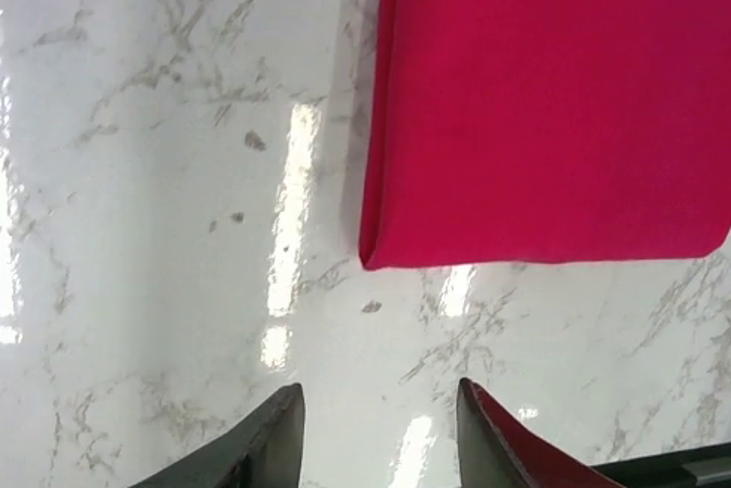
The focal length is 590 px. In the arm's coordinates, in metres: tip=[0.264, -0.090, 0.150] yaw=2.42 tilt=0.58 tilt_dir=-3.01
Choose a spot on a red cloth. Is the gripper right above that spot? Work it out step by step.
Red cloth: pixel (573, 111)
Where the gripper would land: (256, 239)
Error right in the picture ~ 0.159 m
Error up in the picture ~ 0.049 m
Picture right, in the arm's axes = (cos(yaw), sin(yaw)) = (cos(2.42), sin(2.42)) = (-0.751, 0.661)
Picture up, in the arm's axes = (-sin(yaw), cos(yaw)) = (-0.661, -0.751)
Move = error right * picture right + error up * picture up = 0.159 * (-0.751, 0.661) + 0.049 * (-0.661, -0.751) = (-0.152, 0.068) m
Target = tip + move = (0.264, -0.090) + (-0.152, 0.068) = (0.112, -0.022) m
Length of the move = sqrt((-0.152)**2 + 0.068**2) = 0.167 m
Lined up (within 0.02 m)? 0.167 >= 0.02, so no
